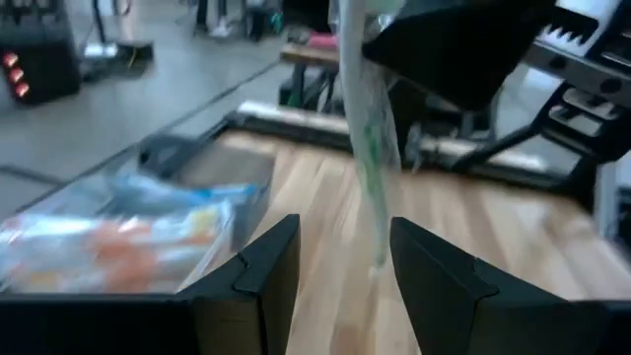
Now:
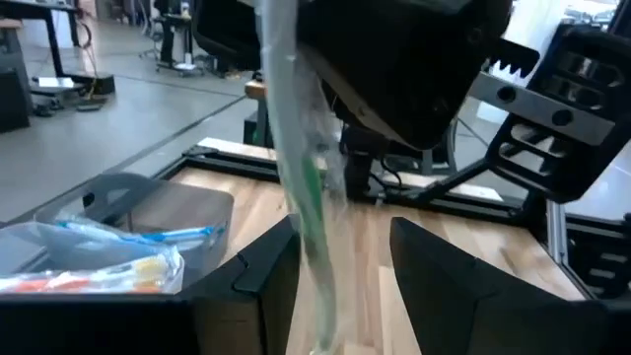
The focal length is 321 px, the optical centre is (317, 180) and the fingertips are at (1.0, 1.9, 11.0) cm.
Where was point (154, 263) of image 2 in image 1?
[206, 216]
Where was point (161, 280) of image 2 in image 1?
[212, 231]
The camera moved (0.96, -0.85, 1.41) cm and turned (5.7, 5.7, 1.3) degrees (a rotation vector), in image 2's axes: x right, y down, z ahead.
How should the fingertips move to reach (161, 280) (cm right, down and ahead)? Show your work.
In image 1: (212, 231)
Lens distortion: small, but the point shifts too little to triangulate reliably
Depth by eye ~ 30.1 cm
Right of the camera ~ -14.8 cm
Down from the camera ~ 9.5 cm
Offset = (right, down, depth) - fingertips = (-14.8, 9.5, 30.1) - (1.0, 1.9, 11.0) = (-15.8, 7.6, 19.1) cm
Between the fingers? no
